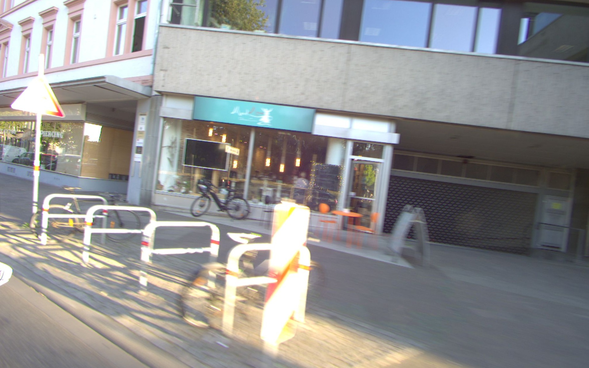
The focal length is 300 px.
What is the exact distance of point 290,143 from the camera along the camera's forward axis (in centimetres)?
1588

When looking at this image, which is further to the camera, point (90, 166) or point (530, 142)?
point (90, 166)

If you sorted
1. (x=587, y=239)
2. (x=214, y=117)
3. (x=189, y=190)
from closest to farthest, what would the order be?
(x=214, y=117)
(x=189, y=190)
(x=587, y=239)

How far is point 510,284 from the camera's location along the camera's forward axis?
5.59 metres

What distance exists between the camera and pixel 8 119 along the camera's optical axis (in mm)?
16180

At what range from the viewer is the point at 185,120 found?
9626 millimetres

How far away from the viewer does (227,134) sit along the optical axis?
39.7ft

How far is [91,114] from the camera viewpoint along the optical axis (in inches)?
489

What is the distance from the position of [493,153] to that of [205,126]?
10.6 metres

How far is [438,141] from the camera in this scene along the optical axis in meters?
10.6

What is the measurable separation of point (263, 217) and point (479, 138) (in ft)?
24.2

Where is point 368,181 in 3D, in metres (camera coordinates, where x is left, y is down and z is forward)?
(-2.28, -0.33, 9.48)

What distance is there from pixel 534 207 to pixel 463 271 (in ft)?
32.6

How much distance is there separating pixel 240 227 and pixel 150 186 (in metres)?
3.90

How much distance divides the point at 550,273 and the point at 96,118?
15950 mm

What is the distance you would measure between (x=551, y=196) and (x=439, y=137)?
17.6 ft

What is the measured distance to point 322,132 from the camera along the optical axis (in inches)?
360

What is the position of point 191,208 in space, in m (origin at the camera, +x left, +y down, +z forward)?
(3.35, 0.49, 9.72)

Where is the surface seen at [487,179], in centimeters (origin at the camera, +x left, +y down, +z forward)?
(-736, -45, 1164)

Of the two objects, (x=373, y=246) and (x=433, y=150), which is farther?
(x=433, y=150)

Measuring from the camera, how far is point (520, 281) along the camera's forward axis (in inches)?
232

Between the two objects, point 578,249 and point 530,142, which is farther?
point 578,249

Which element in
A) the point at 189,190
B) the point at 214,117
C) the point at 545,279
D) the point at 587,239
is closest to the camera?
the point at 545,279
